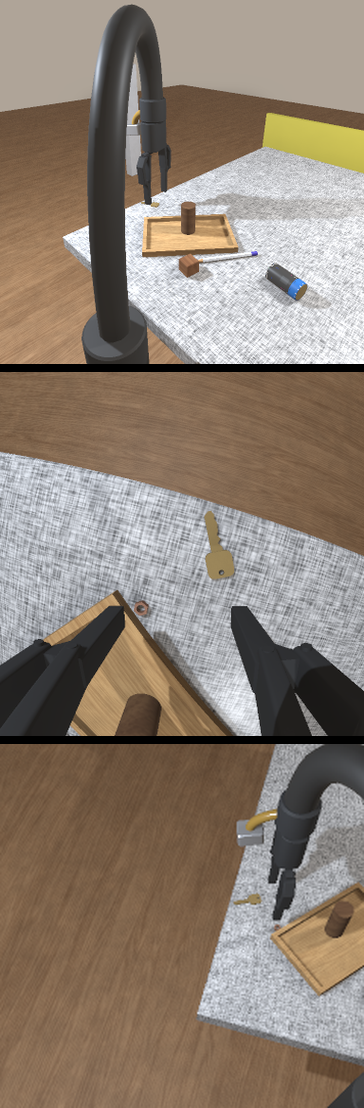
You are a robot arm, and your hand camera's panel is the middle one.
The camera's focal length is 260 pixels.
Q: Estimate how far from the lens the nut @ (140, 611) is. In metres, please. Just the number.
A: 0.191
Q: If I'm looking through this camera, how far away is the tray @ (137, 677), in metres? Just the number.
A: 0.199
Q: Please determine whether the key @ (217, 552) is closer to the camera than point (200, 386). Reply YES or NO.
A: YES
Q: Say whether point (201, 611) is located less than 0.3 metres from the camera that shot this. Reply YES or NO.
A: YES
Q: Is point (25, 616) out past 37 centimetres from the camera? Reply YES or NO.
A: NO
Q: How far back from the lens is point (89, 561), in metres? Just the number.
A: 0.191
